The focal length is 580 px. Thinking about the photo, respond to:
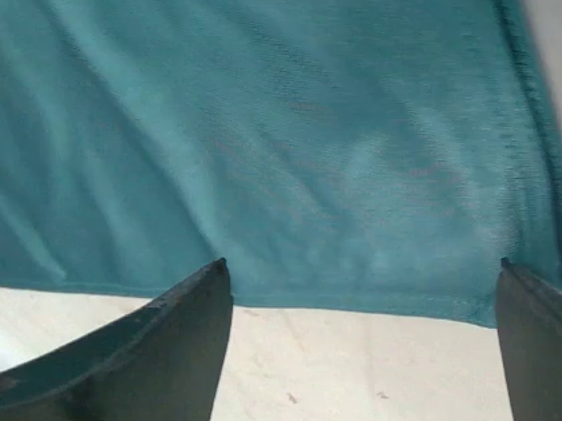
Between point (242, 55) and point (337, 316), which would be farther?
point (337, 316)

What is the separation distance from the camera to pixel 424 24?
12.1 cm

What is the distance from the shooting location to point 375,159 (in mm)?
152

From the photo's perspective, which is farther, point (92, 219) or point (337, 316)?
point (92, 219)

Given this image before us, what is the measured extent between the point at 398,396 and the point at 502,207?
0.112 m

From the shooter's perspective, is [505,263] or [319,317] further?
[319,317]

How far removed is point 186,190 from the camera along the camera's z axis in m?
0.210

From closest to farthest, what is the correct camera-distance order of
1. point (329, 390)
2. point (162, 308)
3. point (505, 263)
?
point (162, 308) < point (505, 263) < point (329, 390)

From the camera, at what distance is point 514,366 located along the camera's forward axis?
4.88 inches

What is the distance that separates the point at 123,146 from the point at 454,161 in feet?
0.410

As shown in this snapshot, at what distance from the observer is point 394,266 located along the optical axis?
0.174m

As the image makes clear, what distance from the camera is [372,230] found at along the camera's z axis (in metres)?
0.171

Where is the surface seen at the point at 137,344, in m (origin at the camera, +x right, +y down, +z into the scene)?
(-0.022, 0.021, 0.095)

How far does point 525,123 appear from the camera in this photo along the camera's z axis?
0.121m

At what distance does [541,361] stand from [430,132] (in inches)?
2.34

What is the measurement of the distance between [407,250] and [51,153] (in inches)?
6.11

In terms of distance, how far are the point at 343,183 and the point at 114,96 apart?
0.086 metres

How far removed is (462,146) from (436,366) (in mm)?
95

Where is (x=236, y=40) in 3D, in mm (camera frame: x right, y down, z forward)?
(-11, -45, 155)

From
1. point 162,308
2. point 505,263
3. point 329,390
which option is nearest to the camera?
point 162,308

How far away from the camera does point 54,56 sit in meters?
0.205

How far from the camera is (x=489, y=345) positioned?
0.573ft

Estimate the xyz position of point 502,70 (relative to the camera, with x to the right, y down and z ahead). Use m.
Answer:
(0.047, -0.030, 0.117)
